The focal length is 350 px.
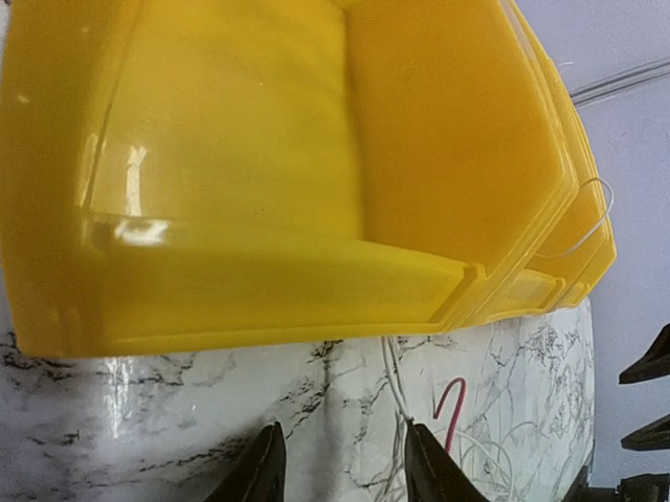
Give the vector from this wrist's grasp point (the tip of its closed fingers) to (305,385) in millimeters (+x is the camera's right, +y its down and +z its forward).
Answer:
(-13, -12, 15)

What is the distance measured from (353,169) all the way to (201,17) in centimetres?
8.4

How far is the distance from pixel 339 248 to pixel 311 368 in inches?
2.30

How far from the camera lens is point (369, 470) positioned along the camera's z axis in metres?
0.118

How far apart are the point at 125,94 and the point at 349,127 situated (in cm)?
8.9

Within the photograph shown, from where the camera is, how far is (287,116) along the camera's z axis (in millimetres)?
120

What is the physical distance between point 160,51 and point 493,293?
0.133m

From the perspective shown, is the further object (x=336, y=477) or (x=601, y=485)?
(x=601, y=485)

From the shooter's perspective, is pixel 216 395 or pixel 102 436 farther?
pixel 216 395

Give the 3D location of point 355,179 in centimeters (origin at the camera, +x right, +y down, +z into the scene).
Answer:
(0.5, -3.1, 13.7)

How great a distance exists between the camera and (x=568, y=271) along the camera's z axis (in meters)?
0.179

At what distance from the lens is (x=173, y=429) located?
77 millimetres

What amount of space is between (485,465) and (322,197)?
0.605 ft

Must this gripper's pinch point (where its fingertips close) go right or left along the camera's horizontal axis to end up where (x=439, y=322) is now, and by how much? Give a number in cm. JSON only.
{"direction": "right", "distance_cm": 2.9}

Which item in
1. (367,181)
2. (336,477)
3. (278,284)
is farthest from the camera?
(367,181)

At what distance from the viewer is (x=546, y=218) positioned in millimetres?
94

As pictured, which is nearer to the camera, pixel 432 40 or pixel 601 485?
pixel 432 40

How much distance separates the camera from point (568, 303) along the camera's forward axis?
0.247m

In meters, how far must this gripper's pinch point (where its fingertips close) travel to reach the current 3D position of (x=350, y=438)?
0.026

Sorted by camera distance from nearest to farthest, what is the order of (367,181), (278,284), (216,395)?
(278,284) → (216,395) → (367,181)

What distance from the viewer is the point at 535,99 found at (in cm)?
8.9

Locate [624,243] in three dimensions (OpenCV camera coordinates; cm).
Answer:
(54.5, -2.9, 53.1)

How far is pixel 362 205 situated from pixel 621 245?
0.665 metres

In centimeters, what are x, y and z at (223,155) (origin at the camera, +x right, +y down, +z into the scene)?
(-3.6, -3.1, 9.9)

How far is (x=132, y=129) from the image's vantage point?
8.0 centimetres

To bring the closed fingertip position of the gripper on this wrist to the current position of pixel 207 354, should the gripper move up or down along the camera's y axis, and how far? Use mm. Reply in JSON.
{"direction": "up", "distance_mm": 27}

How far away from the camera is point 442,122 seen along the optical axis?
0.114 metres
